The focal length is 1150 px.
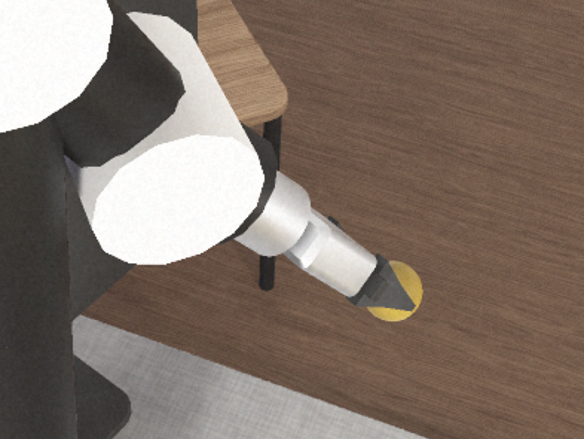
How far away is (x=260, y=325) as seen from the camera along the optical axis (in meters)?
2.035

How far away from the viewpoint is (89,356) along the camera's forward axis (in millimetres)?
1150

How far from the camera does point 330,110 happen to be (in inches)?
94.35

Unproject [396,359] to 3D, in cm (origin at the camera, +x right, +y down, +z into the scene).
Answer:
(17.8, 23.9, 200.0)

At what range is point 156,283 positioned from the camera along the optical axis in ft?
6.841

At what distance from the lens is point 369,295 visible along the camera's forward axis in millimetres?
748

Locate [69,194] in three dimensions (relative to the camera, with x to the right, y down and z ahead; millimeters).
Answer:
(-188, -21, 973)

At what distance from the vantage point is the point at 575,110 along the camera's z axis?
242.6 cm

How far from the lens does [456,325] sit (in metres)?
2.052

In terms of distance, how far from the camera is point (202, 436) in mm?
1097

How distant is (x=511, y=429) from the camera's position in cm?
192.0
